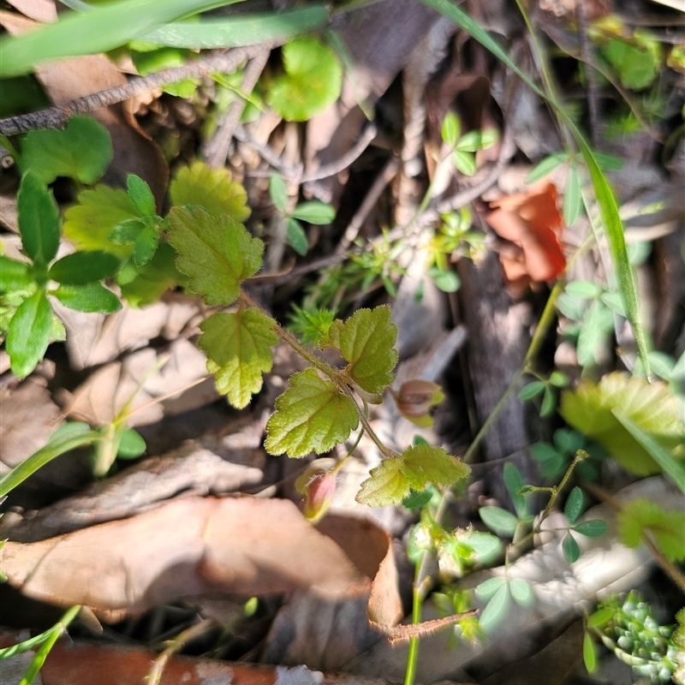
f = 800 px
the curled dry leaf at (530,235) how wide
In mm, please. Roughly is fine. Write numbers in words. seventeen millimetres
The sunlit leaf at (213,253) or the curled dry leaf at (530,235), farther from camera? the curled dry leaf
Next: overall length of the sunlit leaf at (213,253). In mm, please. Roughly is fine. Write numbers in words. twenty millimetres
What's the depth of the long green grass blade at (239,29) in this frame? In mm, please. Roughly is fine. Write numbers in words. one hundred fifty-eight millimetres
